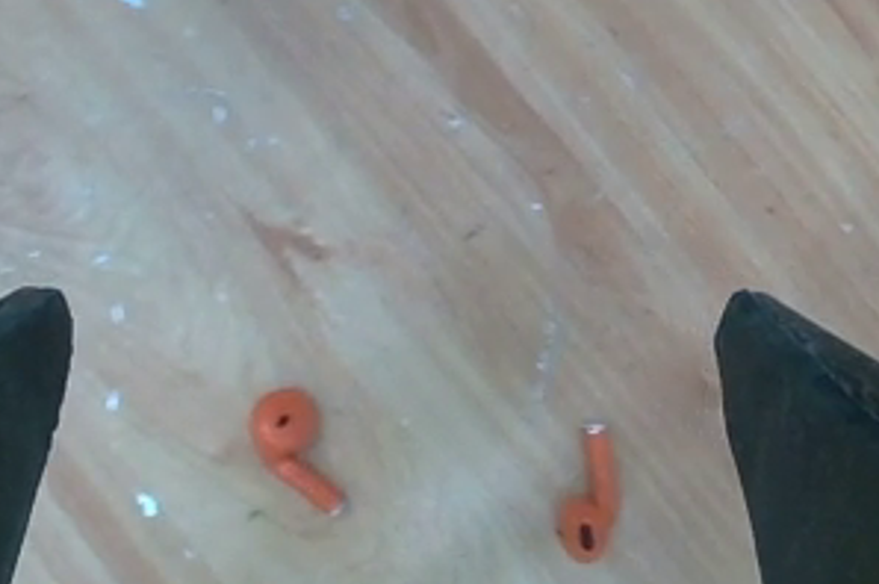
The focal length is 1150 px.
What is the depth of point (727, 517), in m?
0.29
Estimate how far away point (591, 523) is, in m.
0.27
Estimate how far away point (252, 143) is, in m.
0.29
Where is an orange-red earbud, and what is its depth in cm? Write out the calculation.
Location: (287, 423)
Edges: (274, 391), (308, 501)
Size in the image = √((308 - 274)² + (501 - 391)²) = 115 px
Actual size ≈ 2.7 cm
Distance from the camera = focal length · actual size / size in the image = 1150 · 2.7 / 115 = 27.0 cm
